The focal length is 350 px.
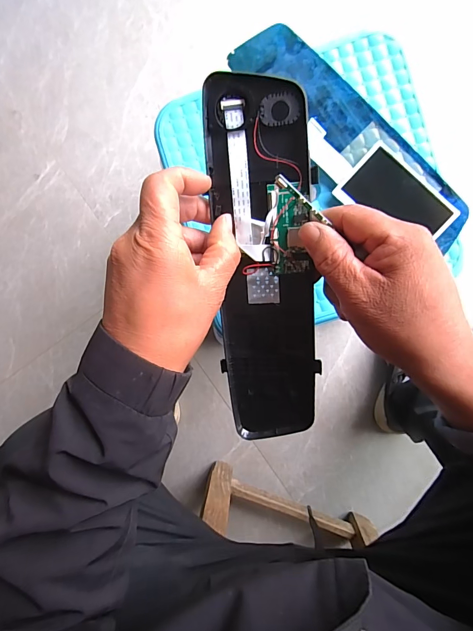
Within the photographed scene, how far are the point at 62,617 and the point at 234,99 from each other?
14.72 inches

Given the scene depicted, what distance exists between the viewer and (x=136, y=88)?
0.785 meters

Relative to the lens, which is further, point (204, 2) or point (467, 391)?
point (204, 2)

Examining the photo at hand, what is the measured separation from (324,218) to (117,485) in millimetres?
230

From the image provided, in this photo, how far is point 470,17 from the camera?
109.6 cm

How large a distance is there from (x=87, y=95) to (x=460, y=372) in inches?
36.15

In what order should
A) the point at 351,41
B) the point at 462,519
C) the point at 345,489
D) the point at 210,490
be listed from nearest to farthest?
1. the point at 351,41
2. the point at 462,519
3. the point at 210,490
4. the point at 345,489

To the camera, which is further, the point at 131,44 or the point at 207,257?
the point at 131,44

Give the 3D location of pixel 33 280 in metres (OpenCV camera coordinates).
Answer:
(-0.509, -0.088, 0.847)

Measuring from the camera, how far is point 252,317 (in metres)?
0.294

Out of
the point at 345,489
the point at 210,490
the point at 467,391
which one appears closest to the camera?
the point at 467,391

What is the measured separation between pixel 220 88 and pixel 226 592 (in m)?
0.335

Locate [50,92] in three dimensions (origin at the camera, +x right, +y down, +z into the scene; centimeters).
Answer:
(-43.6, -52.2, 78.1)

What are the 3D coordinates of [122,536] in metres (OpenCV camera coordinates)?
(-0.087, 0.166, 0.266)

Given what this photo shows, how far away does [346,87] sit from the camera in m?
0.336

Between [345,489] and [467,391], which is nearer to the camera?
[467,391]

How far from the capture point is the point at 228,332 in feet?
0.989

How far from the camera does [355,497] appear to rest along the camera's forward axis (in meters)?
0.855

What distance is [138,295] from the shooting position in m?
0.211

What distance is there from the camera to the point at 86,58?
0.769m

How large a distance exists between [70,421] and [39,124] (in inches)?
33.32

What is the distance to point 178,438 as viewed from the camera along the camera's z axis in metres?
0.863

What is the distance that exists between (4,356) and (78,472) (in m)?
0.799
